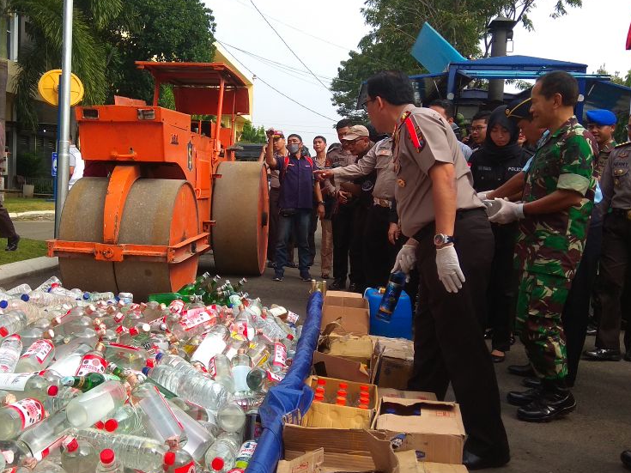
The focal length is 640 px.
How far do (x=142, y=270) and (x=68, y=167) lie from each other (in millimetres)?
4225

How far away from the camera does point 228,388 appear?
371cm

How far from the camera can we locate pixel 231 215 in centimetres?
828

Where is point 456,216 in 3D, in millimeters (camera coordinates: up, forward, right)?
(110, 3630, 779)

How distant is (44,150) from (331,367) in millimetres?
27646

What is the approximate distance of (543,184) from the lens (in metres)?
4.27

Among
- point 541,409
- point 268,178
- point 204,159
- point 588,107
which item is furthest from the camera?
point 588,107

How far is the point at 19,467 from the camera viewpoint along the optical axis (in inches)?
101

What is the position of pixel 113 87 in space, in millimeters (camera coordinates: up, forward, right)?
(5999, 25249, -8141)

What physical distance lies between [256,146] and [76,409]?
15510 millimetres

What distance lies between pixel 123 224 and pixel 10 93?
74.3ft

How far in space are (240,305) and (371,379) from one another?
73.5 inches

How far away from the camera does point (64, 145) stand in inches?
378

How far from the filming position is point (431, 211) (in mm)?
3565

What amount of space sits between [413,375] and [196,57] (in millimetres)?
24591

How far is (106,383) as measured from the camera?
10.3 feet

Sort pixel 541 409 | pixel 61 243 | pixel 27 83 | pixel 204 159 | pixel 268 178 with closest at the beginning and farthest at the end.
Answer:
pixel 541 409 → pixel 61 243 → pixel 204 159 → pixel 268 178 → pixel 27 83

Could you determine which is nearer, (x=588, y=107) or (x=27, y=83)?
(x=588, y=107)

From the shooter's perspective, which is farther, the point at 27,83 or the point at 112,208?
the point at 27,83

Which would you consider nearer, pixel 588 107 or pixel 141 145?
pixel 141 145

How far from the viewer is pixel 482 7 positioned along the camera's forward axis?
88.3ft

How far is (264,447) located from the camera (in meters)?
2.58

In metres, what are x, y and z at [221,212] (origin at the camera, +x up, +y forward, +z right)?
(0.31, 8.29, -1.24)
